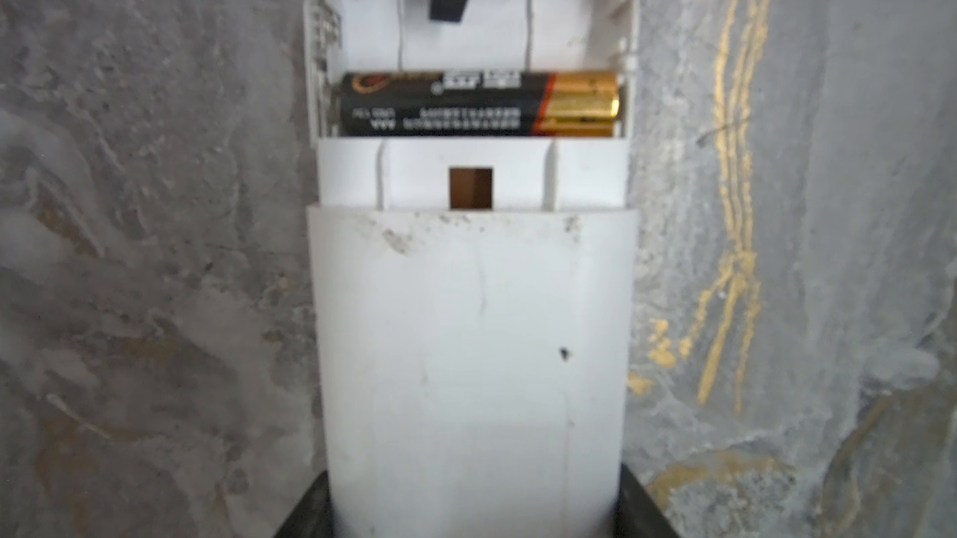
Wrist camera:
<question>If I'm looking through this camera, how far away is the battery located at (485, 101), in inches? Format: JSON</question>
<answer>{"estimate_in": 2.8}</answer>
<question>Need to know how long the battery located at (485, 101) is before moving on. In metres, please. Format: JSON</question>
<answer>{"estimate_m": 0.044}</answer>
